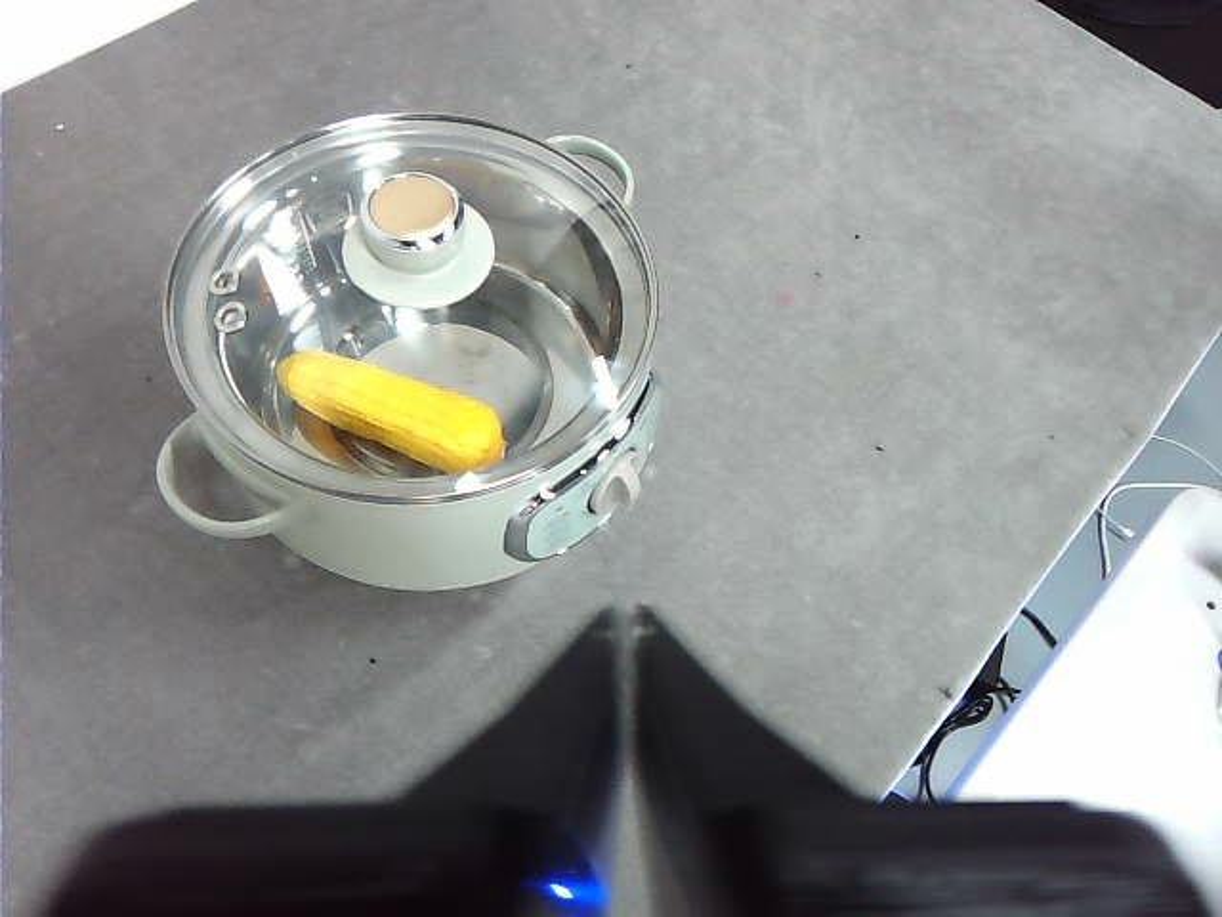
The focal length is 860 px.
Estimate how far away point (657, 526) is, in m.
0.54
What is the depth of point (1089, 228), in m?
0.69
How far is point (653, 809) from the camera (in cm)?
10.3
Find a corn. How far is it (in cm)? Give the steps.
Position in the image: (392, 411)
Opposite edges: (379, 444), (402, 375)
Span in pixels = sqrt((402 - 379)^2 + (444 - 375)^2) = 73 px
True span: about 3.8 cm
Distance = focal length * true span / span in pixels = 860 * 3.8 / 73 = 44.8 cm
